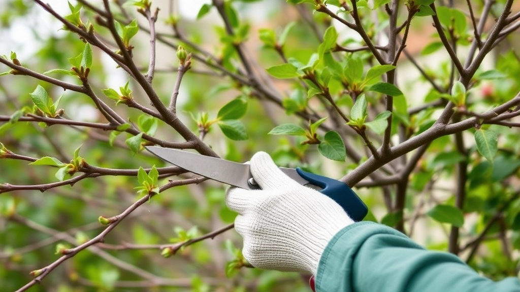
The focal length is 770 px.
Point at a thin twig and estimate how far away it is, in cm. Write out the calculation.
Position in the image: (152, 42)
Endpoints: (149, 7), (151, 82)
Size in the image = √((151 − 149)² + (82 − 7)²) = 75 px
True size ≈ 7.0 cm
Depth = focal length × true size ÷ size in the image = 770 × 7.0 ÷ 75 = 71.9 cm
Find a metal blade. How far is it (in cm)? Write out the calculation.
Position in the image: (214, 166)
Endpoints: (145, 147), (306, 183)
Size in the image = √((306 − 145)² + (183 − 147)²) = 165 px
True size ≈ 14.8 cm
Depth = focal length × true size ÷ size in the image = 770 × 14.8 ÷ 165 = 69.1 cm
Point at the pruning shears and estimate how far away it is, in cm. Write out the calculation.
Position in the image: (249, 183)
Endpoints: (146, 147), (367, 208)
Size in the image = √((367 − 146)² + (208 − 147)²) = 229 px
True size ≈ 20.9 cm
Depth = focal length × true size ÷ size in the image = 770 × 20.9 ÷ 229 = 70.3 cm
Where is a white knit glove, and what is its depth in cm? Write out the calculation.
Position in the image: (284, 219)
Endpoints: (231, 188), (320, 253)
Size in the image = √((320 − 231)² + (253 − 188)²) = 110 px
True size ≈ 10.1 cm
Depth = focal length × true size ÷ size in the image = 770 × 10.1 ÷ 110 = 70.7 cm
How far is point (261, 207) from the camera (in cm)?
69.8
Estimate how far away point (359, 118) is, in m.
0.67
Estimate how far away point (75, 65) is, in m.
0.66
